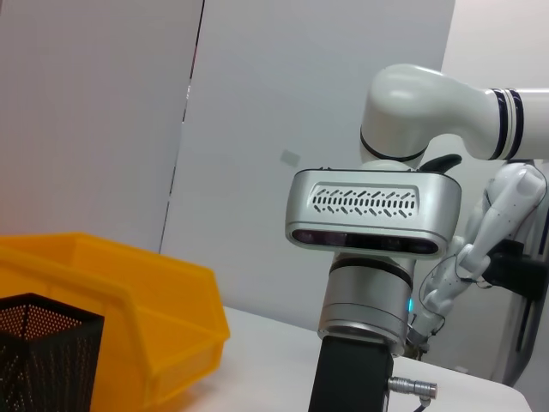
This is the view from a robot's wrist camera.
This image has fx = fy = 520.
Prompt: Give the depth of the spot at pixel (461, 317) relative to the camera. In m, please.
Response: Roughly 2.476m from the viewpoint.

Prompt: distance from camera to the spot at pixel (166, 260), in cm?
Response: Approximately 56.1cm.

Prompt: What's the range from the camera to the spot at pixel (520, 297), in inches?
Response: Looks like 81.1in.

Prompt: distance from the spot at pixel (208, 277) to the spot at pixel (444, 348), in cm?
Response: It's about 222.6cm.

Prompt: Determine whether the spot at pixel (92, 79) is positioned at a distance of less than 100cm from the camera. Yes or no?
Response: yes

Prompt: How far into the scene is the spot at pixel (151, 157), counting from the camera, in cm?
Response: Estimated at 82.7cm.

